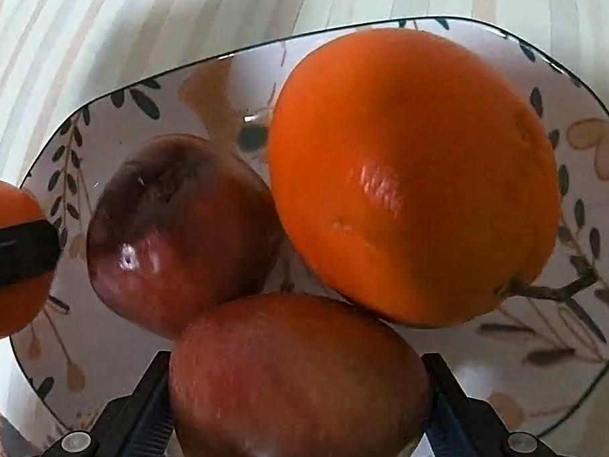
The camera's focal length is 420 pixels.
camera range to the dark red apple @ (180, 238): 10 centimetres.
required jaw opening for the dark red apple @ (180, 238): 5 centimetres.
